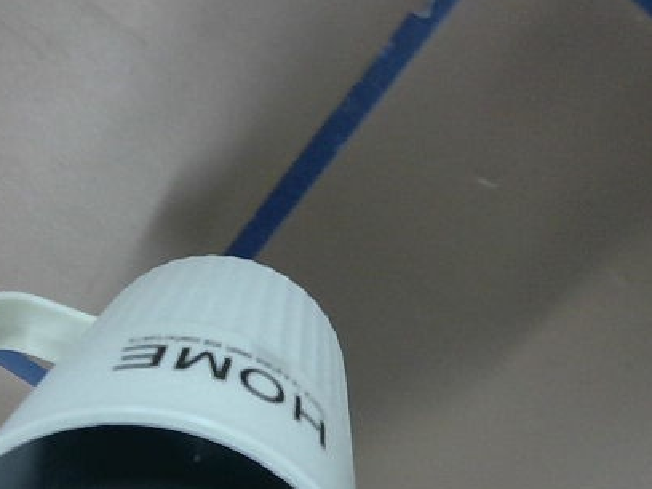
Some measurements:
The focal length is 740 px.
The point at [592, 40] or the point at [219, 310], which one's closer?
point at [219, 310]
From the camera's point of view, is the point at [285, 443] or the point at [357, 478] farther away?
point at [357, 478]
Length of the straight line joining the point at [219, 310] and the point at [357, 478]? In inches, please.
6.0
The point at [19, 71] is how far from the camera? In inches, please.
9.9
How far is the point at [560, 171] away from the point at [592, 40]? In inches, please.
1.6
